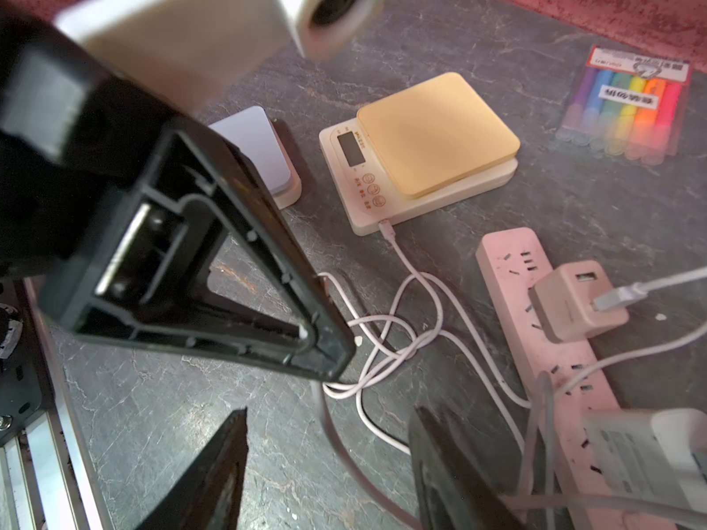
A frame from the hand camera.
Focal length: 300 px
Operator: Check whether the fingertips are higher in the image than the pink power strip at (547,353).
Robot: No.
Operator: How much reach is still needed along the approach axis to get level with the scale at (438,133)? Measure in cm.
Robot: Still 26.5 centimeters.
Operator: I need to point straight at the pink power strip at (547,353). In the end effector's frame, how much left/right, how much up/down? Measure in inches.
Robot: It's 6.3 inches to the right and 2.5 inches down.
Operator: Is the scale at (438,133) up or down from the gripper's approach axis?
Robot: To aim directly at the scale at (438,133), the end effector must shift, in its own frame, up.
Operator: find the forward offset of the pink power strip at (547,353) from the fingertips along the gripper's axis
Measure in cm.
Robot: 10.2 centimeters ahead.
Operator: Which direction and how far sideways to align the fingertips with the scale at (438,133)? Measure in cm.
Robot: I'd say 11.5 centimeters to the right.
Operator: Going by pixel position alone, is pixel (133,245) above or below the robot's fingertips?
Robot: Pixel (133,245) appears above the robot's fingertips in the image.
